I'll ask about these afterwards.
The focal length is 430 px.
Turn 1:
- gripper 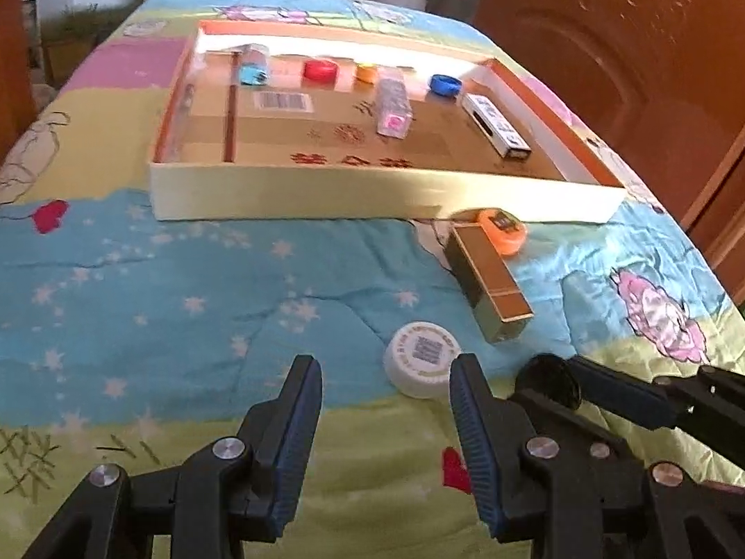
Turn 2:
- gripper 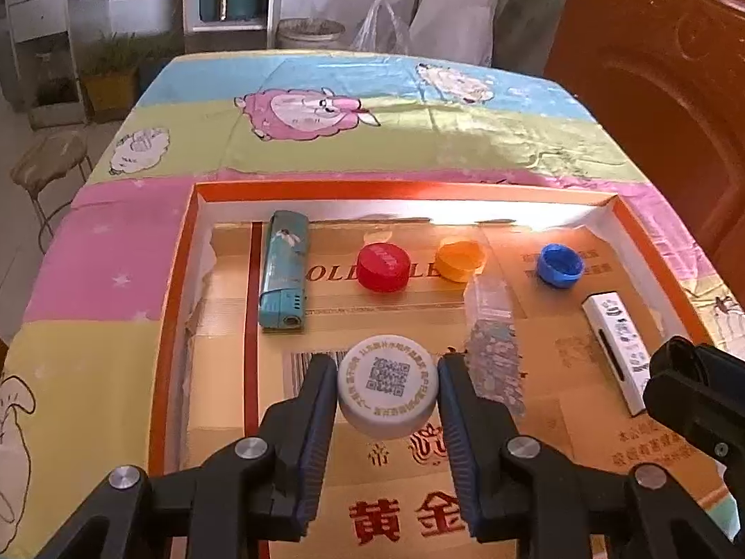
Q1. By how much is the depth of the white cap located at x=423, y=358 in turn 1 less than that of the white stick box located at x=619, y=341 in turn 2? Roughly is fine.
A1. 6 cm

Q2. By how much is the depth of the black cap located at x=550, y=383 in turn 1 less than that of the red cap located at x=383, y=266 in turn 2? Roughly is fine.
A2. 7 cm

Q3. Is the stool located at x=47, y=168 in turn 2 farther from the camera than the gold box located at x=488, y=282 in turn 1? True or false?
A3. True

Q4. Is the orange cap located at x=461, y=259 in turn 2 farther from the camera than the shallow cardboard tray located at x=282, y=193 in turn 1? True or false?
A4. True

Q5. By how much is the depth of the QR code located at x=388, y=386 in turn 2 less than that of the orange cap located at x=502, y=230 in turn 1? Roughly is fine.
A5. 11 cm

